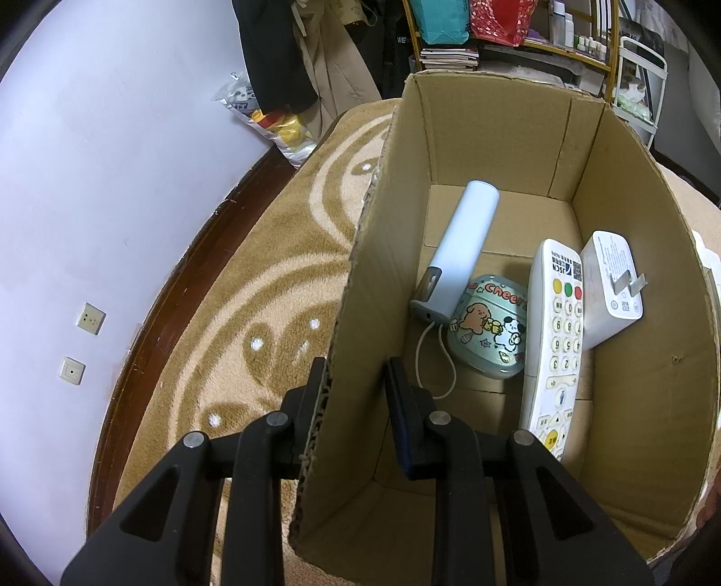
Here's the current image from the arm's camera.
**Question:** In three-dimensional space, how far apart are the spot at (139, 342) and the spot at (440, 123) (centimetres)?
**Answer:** 110.5 cm.

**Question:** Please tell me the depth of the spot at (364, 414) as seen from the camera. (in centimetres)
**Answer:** 10.3 cm.

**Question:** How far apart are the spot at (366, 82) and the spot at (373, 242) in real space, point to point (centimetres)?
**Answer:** 94.4 cm.

